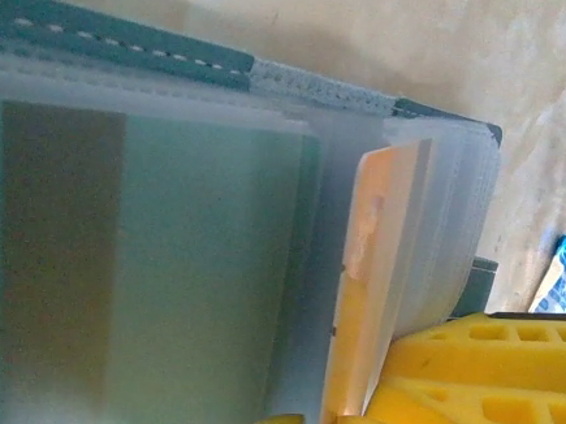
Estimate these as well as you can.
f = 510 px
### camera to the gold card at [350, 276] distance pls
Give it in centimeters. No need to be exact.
approximately 8 centimeters

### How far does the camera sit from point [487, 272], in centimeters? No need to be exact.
approximately 14 centimeters

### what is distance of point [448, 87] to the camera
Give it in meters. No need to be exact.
approximately 0.13 meters

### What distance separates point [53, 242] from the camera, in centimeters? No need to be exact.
approximately 6 centimeters

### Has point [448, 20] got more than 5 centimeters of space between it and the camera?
yep

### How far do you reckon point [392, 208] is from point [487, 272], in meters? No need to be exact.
approximately 0.07 meters

